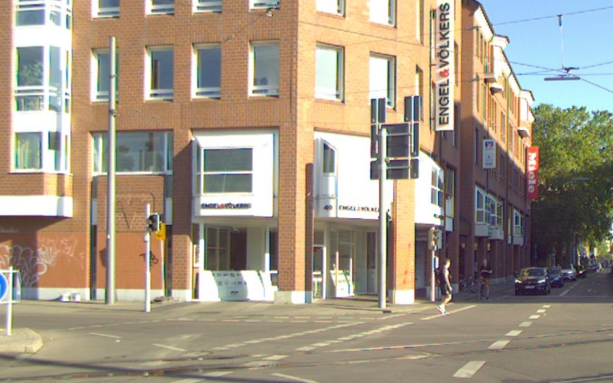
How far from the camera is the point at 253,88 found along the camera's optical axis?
95.6 feet

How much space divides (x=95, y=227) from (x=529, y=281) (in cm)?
2181

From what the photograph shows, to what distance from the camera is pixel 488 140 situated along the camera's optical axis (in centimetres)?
4605

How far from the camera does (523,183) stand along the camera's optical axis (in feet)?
232

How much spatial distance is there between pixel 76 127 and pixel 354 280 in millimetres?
14287

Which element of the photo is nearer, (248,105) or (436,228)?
(248,105)

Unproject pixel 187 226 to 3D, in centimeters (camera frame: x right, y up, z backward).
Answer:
(-455, -135, -2939)

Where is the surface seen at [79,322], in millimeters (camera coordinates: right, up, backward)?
(-5399, -3067, -18216)

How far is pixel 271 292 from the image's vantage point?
27.4 m

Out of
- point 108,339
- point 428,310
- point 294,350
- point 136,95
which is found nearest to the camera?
point 294,350

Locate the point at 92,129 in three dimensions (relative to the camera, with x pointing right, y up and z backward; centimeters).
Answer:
(-843, 234, -3105)

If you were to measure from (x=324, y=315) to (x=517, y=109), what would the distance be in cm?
4913

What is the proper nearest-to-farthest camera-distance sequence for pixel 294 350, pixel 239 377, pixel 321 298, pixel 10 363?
pixel 239 377, pixel 10 363, pixel 294 350, pixel 321 298

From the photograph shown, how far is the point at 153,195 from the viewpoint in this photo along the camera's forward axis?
2974cm

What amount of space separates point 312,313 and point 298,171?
7.47 m

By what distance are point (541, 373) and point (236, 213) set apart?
2137 cm

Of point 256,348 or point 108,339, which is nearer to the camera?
point 256,348

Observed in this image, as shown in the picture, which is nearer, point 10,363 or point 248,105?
point 10,363

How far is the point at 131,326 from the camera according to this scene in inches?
668

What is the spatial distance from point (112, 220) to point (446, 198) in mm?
17541

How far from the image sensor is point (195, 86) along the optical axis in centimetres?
2994

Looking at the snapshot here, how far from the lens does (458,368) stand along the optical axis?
9847 millimetres

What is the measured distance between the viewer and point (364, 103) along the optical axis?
1161 inches
